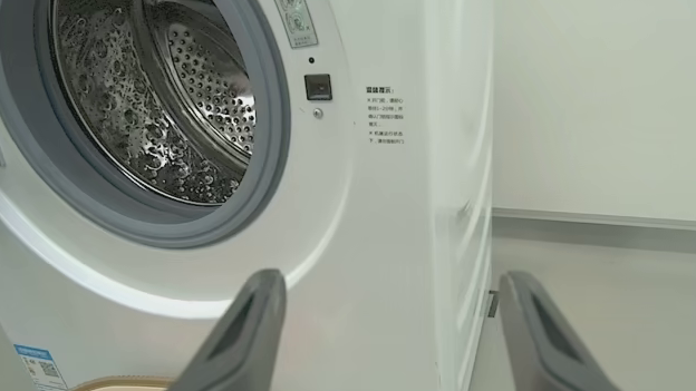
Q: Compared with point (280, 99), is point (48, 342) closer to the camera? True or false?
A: false
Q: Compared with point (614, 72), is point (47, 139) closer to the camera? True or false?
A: true
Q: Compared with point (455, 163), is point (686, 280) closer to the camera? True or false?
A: false
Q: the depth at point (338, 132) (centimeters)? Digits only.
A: 47.7
